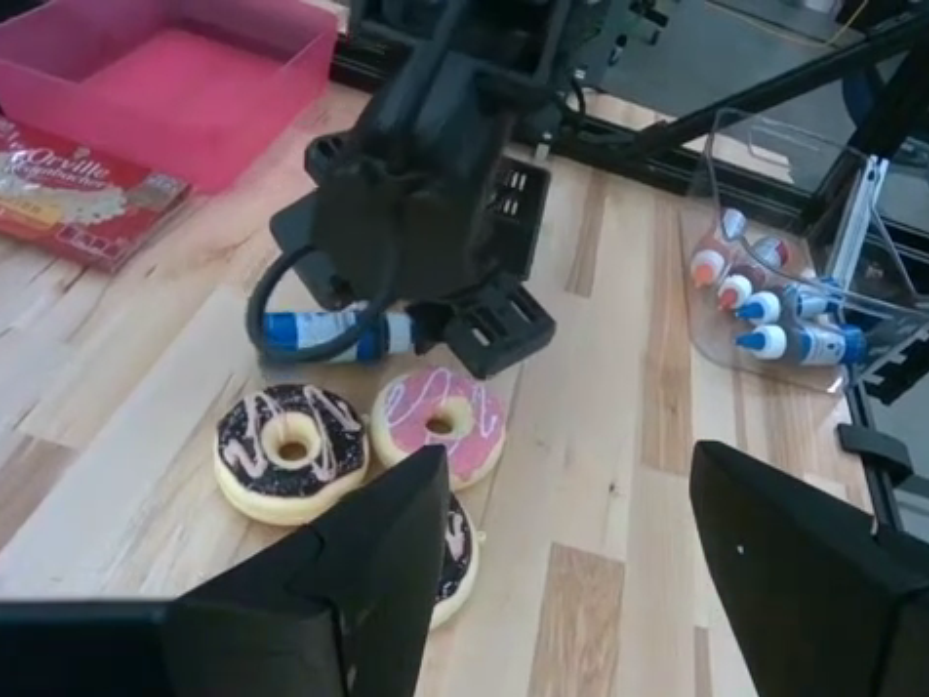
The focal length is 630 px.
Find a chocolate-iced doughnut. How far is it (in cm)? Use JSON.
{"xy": [289, 448], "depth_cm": 35.0}
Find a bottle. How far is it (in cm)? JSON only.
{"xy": [810, 344], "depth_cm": 51.5}
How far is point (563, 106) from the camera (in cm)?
70.5
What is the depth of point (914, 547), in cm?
6.8
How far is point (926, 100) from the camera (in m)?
0.59
